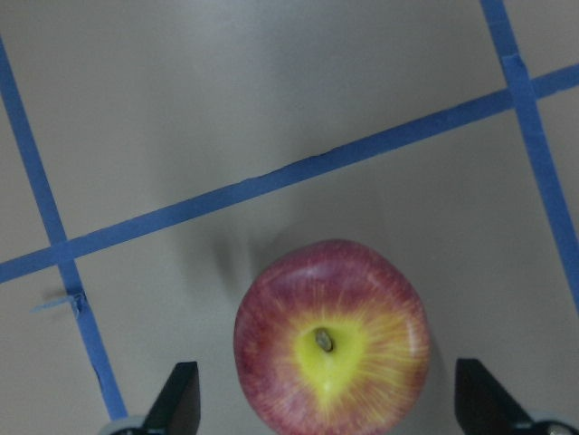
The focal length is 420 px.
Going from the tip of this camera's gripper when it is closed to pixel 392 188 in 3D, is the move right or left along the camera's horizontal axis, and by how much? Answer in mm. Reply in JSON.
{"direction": "right", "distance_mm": 36}

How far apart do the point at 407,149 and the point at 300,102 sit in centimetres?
5.6

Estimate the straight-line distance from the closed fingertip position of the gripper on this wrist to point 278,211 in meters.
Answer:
0.081

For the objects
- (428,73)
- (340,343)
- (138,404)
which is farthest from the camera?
(138,404)

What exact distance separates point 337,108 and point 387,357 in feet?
0.386

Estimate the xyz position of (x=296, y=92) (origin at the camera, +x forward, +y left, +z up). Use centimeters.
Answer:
(20.5, -0.2, 6.2)

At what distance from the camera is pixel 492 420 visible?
0.385 feet

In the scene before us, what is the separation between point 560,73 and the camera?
195 mm

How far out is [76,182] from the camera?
214 millimetres

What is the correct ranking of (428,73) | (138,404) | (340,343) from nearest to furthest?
(340,343)
(428,73)
(138,404)

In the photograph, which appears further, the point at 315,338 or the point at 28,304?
the point at 28,304

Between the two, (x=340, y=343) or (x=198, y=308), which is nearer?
(x=340, y=343)

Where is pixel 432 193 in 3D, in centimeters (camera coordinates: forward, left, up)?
(20.2, -6.8, 1.2)

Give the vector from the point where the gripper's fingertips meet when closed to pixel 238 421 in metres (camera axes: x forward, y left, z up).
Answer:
(0.057, 0.040, -0.048)

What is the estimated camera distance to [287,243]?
0.210m

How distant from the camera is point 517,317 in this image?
202 millimetres

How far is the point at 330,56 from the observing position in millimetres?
203

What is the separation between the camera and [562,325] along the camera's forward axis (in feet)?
0.658

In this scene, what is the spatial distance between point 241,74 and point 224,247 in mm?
86

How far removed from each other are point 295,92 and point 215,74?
0.133 feet

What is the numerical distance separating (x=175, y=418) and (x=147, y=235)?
0.377 feet

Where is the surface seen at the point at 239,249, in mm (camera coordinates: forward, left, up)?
(212, 27, -15)

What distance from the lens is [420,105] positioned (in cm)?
20.1

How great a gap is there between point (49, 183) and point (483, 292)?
0.733 ft

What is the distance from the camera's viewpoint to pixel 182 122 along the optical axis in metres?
0.210

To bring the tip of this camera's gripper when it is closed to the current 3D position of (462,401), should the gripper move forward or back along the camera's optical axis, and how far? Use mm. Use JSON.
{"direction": "back", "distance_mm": 21}

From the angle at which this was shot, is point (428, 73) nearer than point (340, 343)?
No
